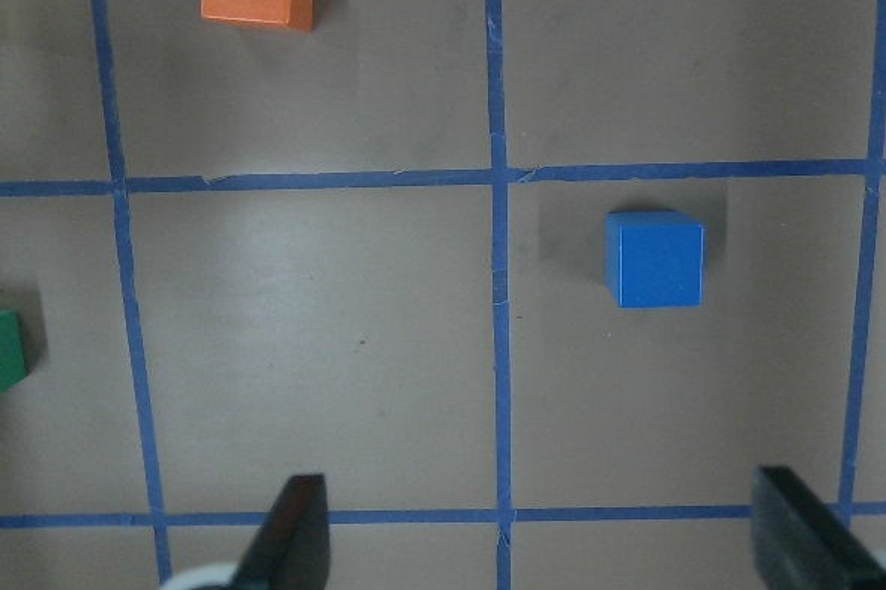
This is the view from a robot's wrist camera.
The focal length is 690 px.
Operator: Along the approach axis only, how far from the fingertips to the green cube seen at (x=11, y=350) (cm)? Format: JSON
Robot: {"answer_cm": 29.7}
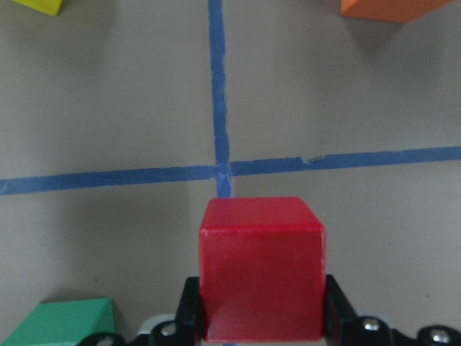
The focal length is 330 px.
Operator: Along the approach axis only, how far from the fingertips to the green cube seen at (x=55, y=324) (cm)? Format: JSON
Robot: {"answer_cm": 2.7}
